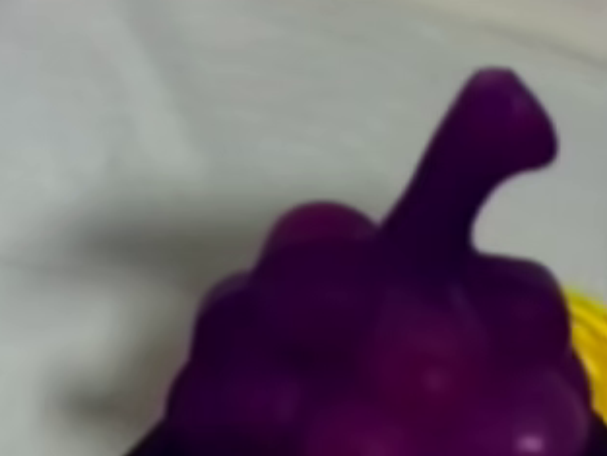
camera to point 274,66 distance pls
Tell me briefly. Measured from the camera, point 274,66 is 404mm away.
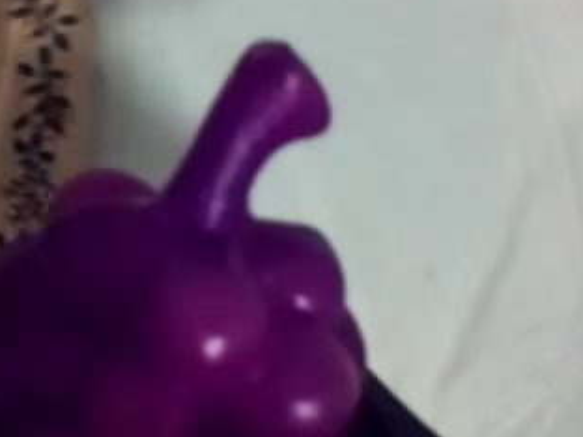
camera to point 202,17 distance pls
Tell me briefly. Measured from the camera, point 202,17 is 324mm away.
